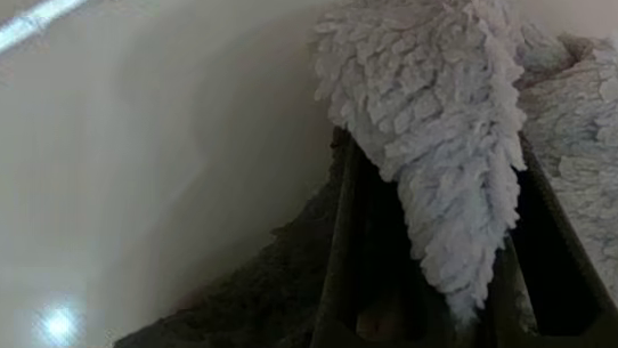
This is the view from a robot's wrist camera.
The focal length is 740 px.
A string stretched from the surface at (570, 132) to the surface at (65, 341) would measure 10.4 cm.
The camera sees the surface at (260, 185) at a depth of 14.3 cm.
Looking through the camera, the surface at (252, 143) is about 14.1 cm away.
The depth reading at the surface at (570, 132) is 12.0 cm.
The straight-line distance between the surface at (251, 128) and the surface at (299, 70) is 1.4 cm.
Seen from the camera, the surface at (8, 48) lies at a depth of 13.7 cm.
